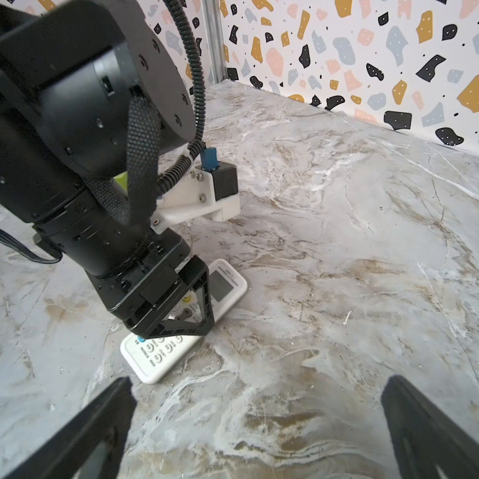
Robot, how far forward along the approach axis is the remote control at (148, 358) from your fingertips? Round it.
12 centimeters
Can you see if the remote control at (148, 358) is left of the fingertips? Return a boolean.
True
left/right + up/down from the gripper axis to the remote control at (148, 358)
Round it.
Left: 10 centimeters and down: 12 centimeters
